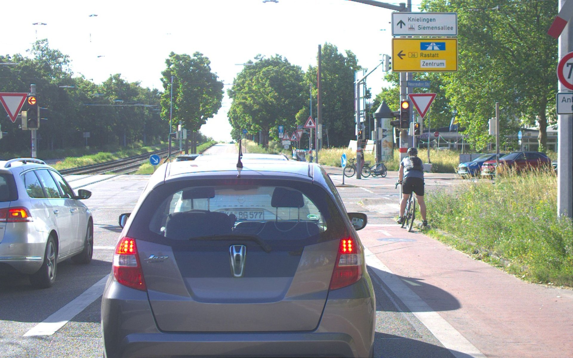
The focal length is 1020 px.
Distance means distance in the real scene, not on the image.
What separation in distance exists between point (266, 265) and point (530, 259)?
9.04 m

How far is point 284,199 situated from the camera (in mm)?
7399

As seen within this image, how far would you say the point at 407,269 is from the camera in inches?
559

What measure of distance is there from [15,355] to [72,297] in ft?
11.2

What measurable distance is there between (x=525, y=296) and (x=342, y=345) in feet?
20.3

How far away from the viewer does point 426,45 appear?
3004 cm

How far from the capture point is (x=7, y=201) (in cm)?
1115

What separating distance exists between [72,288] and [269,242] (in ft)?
17.6

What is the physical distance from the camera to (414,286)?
12.5 meters

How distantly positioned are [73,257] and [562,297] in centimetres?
597

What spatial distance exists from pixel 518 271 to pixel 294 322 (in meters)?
8.42

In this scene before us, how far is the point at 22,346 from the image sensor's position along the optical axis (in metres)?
8.33

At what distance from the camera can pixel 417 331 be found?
361 inches

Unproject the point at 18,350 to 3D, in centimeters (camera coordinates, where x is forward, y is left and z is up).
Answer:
(819, 214, -139)

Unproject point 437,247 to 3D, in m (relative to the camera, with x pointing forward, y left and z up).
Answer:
(17.46, -2.60, -1.23)

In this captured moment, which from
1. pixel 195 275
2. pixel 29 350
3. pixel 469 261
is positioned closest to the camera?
pixel 195 275

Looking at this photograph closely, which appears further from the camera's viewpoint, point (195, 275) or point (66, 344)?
point (66, 344)

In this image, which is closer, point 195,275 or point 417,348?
point 195,275

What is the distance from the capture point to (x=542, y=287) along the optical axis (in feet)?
41.4

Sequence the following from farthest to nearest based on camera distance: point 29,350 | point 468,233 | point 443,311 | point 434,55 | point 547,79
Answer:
point 547,79 > point 434,55 > point 468,233 > point 443,311 > point 29,350

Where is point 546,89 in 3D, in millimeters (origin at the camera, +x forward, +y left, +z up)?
(75016, -19239, 6283)

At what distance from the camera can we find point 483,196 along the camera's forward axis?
23339 mm

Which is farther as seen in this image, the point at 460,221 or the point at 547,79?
the point at 547,79
